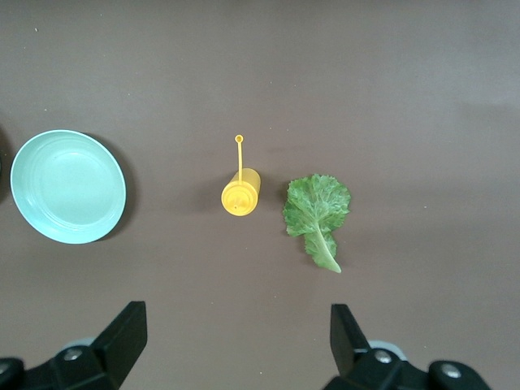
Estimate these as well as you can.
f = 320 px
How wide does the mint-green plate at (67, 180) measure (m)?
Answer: 0.196 m
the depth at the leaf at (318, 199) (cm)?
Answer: 53.5 cm
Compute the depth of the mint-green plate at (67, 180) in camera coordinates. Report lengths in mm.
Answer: 551 mm
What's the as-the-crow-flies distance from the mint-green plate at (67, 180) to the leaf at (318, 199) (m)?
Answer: 0.441 m
